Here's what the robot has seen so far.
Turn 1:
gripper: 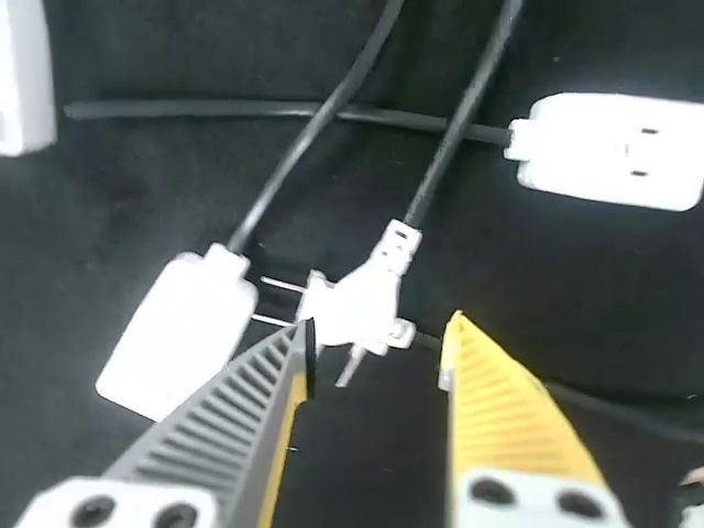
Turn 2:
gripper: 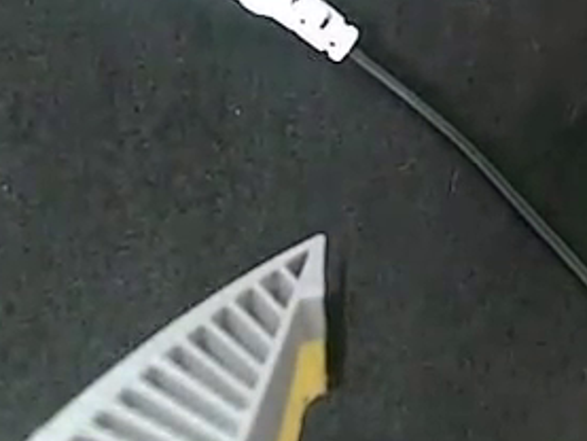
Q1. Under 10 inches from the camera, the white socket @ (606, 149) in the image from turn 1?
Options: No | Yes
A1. Yes

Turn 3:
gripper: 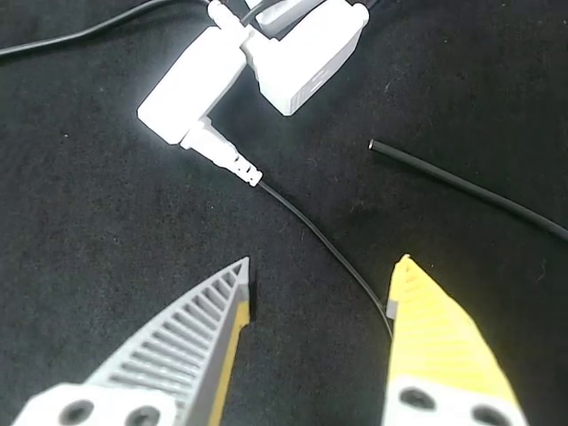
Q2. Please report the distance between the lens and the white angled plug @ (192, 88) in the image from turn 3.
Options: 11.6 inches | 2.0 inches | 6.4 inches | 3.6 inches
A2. 6.4 inches

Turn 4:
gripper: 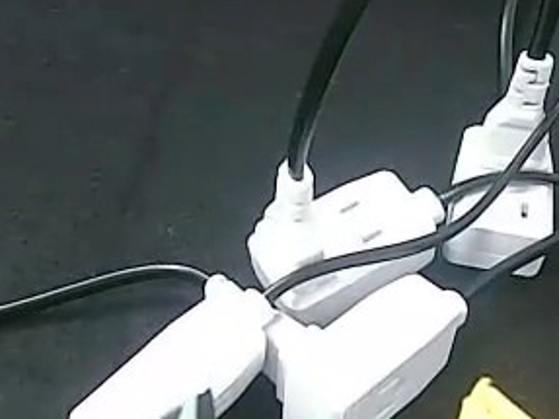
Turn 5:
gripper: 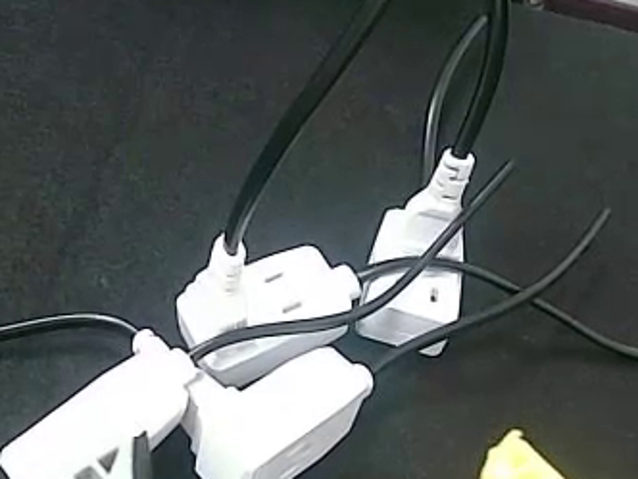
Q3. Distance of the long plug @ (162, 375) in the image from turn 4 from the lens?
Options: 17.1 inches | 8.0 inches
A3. 8.0 inches

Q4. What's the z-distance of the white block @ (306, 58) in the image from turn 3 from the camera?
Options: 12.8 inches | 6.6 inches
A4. 6.6 inches

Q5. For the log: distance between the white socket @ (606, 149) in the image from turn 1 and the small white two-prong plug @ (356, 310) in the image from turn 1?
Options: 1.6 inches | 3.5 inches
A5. 3.5 inches

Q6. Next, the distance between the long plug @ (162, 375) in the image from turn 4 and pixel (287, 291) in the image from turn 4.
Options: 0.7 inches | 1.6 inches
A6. 1.6 inches

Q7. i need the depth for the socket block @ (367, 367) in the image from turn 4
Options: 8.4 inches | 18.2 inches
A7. 8.4 inches

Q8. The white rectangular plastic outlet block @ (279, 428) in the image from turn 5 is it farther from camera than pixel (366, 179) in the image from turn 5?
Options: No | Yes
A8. No

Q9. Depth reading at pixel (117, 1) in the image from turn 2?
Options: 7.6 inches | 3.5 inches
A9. 7.6 inches

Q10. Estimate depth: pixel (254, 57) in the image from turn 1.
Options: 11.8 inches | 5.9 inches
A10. 5.9 inches

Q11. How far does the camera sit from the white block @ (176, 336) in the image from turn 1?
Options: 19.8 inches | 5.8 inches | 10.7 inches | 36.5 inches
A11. 5.8 inches

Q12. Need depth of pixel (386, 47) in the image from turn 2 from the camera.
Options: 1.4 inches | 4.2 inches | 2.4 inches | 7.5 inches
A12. 7.5 inches

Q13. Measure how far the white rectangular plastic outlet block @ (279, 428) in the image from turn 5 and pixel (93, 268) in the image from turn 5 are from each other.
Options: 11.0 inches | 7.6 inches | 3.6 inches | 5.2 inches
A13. 3.6 inches

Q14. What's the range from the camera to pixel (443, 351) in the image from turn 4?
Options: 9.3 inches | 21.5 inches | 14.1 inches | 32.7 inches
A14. 9.3 inches

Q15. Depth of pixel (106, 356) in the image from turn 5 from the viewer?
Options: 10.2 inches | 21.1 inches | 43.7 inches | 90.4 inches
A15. 10.2 inches

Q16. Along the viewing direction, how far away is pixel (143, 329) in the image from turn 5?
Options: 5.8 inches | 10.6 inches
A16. 10.6 inches

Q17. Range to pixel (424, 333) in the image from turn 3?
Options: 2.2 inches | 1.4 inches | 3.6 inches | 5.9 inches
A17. 3.6 inches

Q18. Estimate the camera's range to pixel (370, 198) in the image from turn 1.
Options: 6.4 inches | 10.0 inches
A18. 6.4 inches

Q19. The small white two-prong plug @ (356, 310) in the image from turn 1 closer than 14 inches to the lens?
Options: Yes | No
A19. Yes

